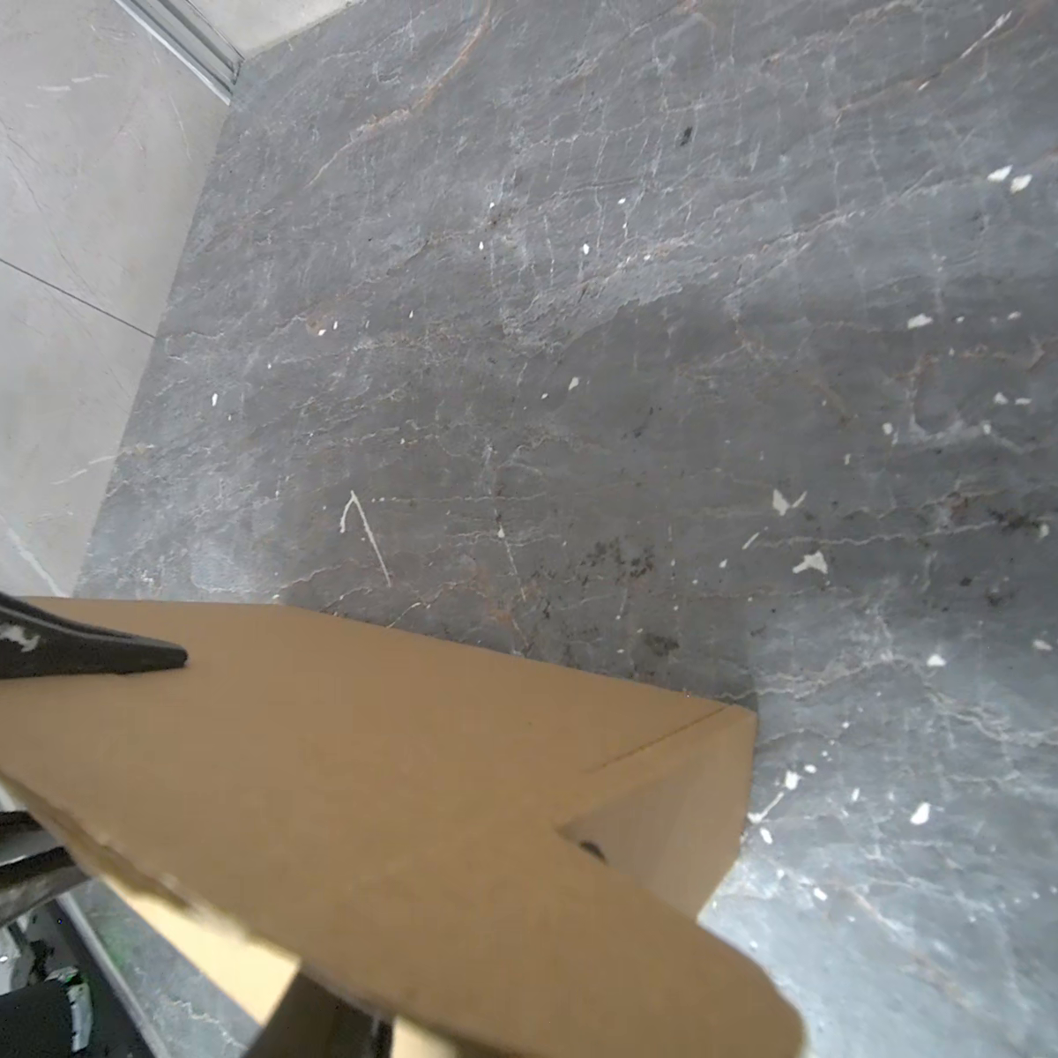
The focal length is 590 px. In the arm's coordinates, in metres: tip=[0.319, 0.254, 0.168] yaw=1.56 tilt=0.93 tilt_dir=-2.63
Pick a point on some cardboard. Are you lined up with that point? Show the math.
Cardboard: at (383, 865)
Spot straight below the gripper: (716, 789)
Gap right in the image ~ -0.001 m
Gap up in the image ~ 0.004 m
Image right, in the arm's axes = (cos(yaw), sin(yaw)) = (cos(1.56), sin(1.56)) = (0.011, 1.000)
Image up, in the arm's axes = (-sin(yaw), cos(yaw)) = (-1.000, 0.011)
Move = gap right * image right + gap up * image up = -0.001 * (0.011, 1.000) + 0.004 * (-1.000, 0.011) = (-0.004, -0.001) m
New position = tip + move = (0.319, 0.254) + (-0.004, -0.001) = (0.315, 0.253) m
Distance to move = sqrt((-0.004)**2 + (-0.001)**2) = 0.004 m
Lined up (within 0.02 m)? 0.004 < 0.02, so yes
